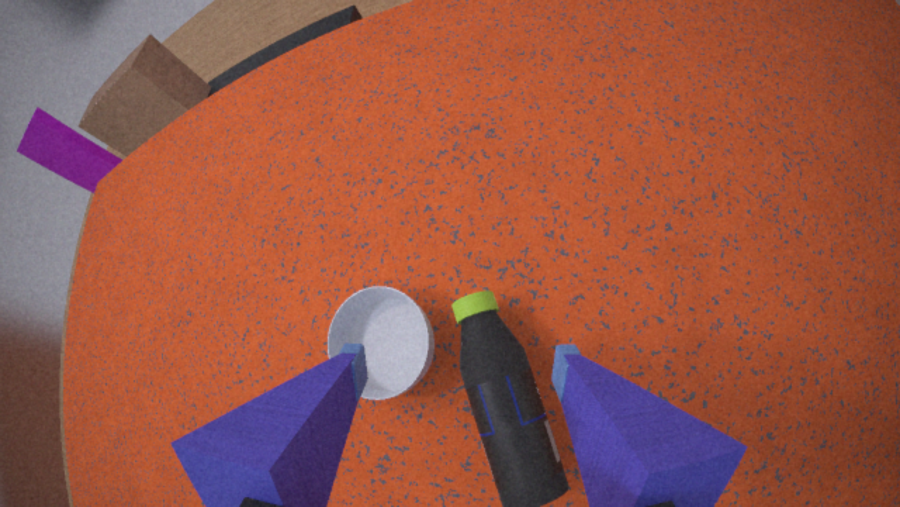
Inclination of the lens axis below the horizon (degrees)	66
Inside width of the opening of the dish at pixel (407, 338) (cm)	8
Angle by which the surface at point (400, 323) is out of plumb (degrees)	90
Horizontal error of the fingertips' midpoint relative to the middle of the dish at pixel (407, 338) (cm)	9
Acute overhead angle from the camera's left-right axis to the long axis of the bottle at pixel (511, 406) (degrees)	73
